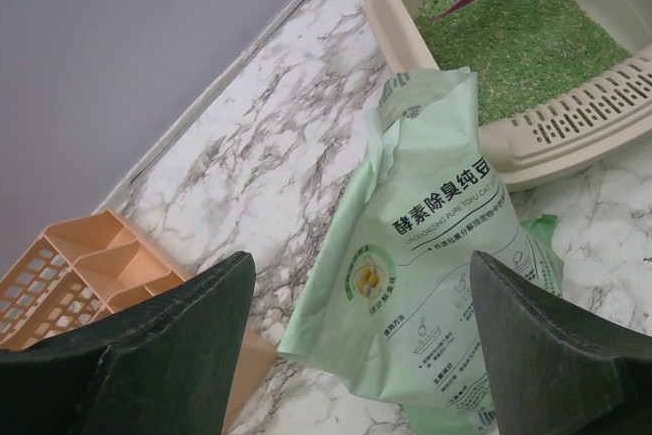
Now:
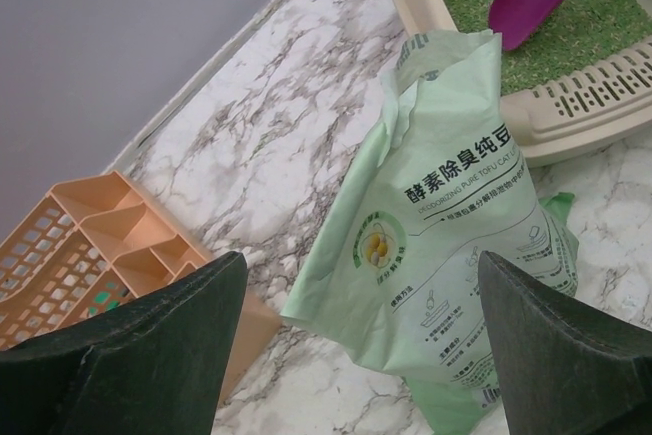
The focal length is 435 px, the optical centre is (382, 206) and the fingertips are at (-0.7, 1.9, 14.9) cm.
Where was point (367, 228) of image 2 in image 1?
[358, 261]
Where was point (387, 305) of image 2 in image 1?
[380, 334]
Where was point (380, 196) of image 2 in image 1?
[369, 229]
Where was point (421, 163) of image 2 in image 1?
[407, 196]
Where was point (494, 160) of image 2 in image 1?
[475, 191]
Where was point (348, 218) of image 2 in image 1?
[339, 252]
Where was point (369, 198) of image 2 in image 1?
[359, 232]
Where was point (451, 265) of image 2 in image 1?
[440, 292]
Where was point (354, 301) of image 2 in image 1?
[348, 333]
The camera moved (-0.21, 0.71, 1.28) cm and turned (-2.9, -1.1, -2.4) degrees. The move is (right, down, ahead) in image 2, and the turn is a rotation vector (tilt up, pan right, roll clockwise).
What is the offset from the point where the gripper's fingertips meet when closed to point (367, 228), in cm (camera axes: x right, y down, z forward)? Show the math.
In image 1: (358, 261)
Lens distortion: small
Without the rotation = (358, 261) rotated by (2.9, 1.1, 2.4) degrees = (365, 238)
Parallax in y = 238 - 228 = 10 px
Pixels from centre = 238 - 206 = 32 px
Depth = (focal length * move down - pixels from centre * move ahead) / parallax = (435 * 0.71 - 32 * 1.28) / 10 = (308.85 - 40.96) / 10 = 267.89 / 10 = 26.8 cm
Right of the camera = (x - centre x) * depth / focal length = (367 - 382) * 26.8 / 435 = -0.9 cm
Down from the camera = (y - centre y) * depth / focal length = (228 - 206) * 26.8 / 435 = 1.4 cm
Offset = (right, down, depth) - fingertips = (-0.9, 1.4, 26.8) - (-0.7, 1.9, 14.9) = (-0.2, -0.5, 11.9) cm
Would the fingertips close on that exact spot? no
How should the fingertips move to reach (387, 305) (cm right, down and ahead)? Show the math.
In image 1: (380, 334)
Lens distortion: small
Without the rotation = (380, 334) rotated by (2.9, 1.1, 2.4) degrees = (383, 310)
Parallax in y = 310 - 305 = 5 px, too small to triangulate
Depth by eye ≈ 28.8 cm
Right of the camera = (x - centre x) * depth / focal length = (387 - 382) * 28.8 / 435 = 0.3 cm
Down from the camera = (y - centre y) * depth / focal length = (305 - 206) * 28.8 / 435 = 6.6 cm
Offset = (right, down, depth) - fingertips = (0.3, 6.6, 28.8) - (-0.7, 1.9, 14.9) = (1.0, 4.7, 13.9) cm
Would the fingertips close on that exact spot? no
